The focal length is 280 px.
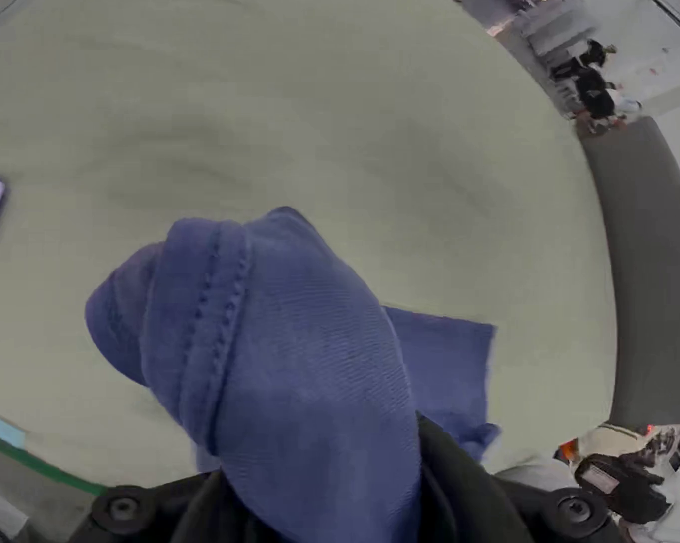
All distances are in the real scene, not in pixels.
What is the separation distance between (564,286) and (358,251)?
0.584m

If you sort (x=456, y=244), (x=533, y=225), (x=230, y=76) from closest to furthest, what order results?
(x=230, y=76) → (x=456, y=244) → (x=533, y=225)

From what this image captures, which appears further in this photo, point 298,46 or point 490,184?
point 490,184

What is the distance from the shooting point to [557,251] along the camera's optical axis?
55.4 cm

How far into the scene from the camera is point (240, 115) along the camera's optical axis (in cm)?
26.2

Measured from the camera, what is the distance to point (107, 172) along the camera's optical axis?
0.197 m

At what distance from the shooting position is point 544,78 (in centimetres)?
368.1

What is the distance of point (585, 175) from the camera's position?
0.965 meters

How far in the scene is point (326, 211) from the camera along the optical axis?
28.2 centimetres

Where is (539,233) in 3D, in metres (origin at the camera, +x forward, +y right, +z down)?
(0.511, 0.428, -0.084)

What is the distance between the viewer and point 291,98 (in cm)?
29.1

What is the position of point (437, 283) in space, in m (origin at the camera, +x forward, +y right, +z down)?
(0.335, 0.119, 0.015)

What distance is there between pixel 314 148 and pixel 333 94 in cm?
9.8

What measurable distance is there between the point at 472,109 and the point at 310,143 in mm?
403

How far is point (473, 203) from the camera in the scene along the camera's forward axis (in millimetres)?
402

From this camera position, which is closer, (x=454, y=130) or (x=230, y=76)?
(x=230, y=76)

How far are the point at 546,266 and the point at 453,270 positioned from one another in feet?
1.066

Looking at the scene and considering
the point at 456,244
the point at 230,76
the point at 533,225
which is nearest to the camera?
the point at 230,76

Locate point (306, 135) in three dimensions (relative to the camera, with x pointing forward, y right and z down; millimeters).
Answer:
(287, -37, -149)

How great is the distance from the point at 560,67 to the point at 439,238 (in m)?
6.974

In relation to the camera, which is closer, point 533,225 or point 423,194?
point 423,194

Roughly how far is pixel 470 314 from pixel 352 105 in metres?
0.318

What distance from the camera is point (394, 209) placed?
1.058 ft
